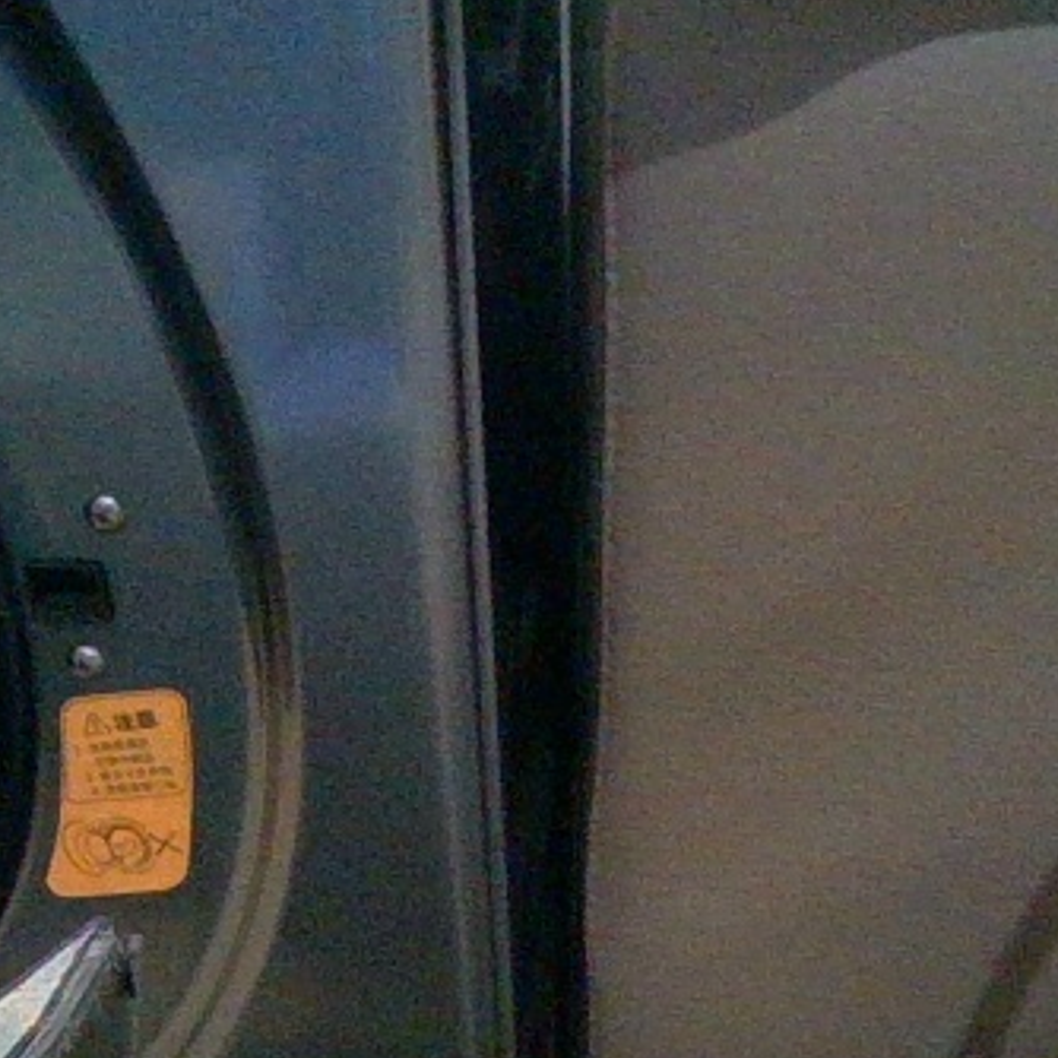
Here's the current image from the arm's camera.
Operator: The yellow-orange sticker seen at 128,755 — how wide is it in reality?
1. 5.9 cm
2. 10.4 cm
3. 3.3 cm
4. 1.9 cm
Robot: 3
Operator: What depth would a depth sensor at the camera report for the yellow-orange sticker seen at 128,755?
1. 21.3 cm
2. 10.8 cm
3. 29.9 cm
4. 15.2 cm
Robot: 3
